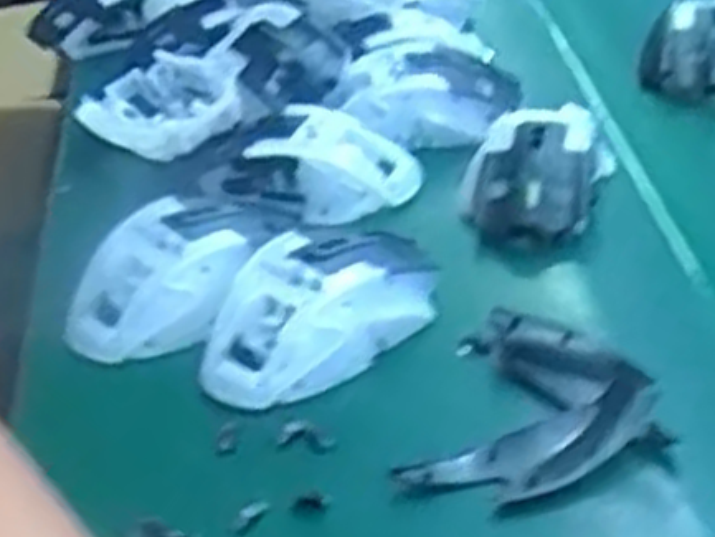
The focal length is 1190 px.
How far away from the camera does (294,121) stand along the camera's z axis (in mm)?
633

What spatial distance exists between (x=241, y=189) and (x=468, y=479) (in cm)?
23.9

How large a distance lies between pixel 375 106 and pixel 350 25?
0.294ft

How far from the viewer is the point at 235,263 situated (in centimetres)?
54.0

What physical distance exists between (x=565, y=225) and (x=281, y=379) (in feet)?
0.531

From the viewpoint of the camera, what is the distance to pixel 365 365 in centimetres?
50.3

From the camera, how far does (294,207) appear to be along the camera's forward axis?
24.15 inches

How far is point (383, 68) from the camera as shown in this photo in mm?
672

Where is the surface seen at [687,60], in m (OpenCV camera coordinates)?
(0.197, -0.125, 0.701)

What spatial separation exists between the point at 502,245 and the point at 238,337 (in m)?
0.142

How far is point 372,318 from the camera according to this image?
19.83 inches

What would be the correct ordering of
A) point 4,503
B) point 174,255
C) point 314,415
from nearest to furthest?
point 4,503
point 314,415
point 174,255

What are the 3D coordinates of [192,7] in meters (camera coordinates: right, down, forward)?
(-0.100, -0.161, 0.774)

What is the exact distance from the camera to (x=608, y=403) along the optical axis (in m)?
0.456

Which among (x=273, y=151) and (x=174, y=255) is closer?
(x=174, y=255)

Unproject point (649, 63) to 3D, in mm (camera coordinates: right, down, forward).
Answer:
(181, -127, 728)

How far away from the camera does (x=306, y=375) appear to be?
1.616 ft

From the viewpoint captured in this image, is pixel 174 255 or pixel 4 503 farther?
pixel 174 255

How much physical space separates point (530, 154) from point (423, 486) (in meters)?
0.204

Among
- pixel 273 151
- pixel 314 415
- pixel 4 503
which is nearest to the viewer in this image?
pixel 4 503

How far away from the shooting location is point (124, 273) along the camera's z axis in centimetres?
55.0

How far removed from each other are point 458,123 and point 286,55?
10.1 centimetres
